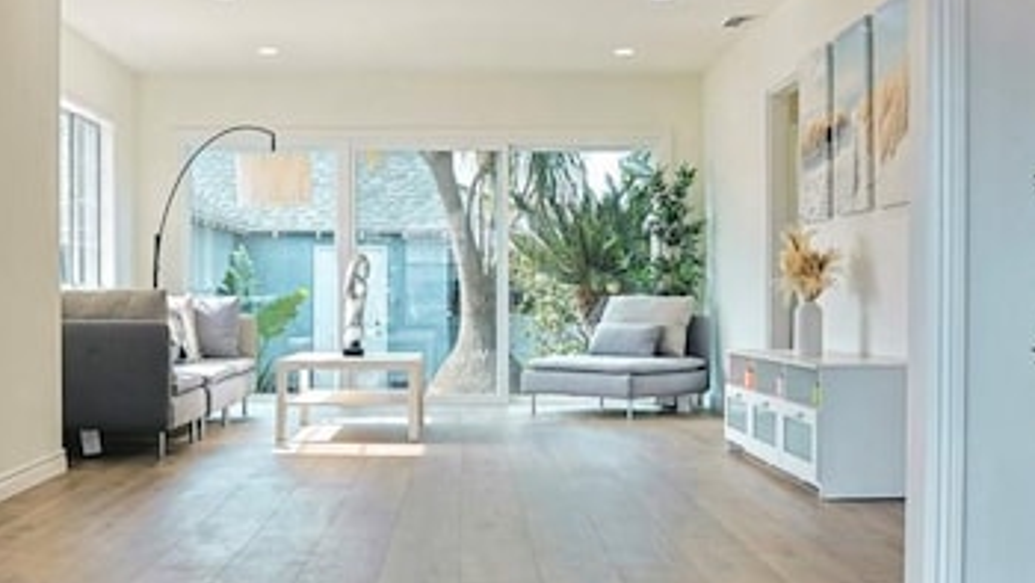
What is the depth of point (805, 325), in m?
6.258
